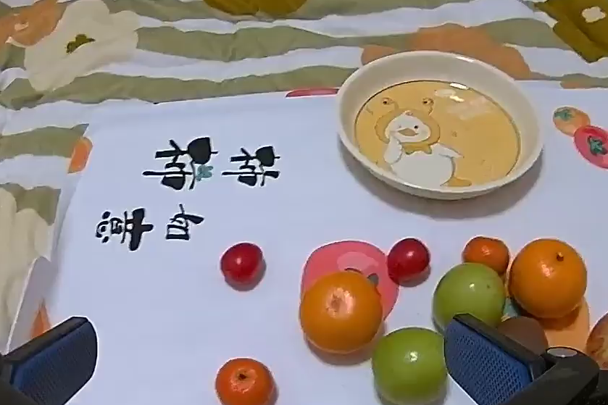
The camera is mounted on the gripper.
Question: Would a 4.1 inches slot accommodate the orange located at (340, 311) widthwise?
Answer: Yes.

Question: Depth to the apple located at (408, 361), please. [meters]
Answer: 0.318 meters.

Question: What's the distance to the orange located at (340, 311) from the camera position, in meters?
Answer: 0.351 meters.

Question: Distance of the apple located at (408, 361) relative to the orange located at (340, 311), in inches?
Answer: 2.3 inches.

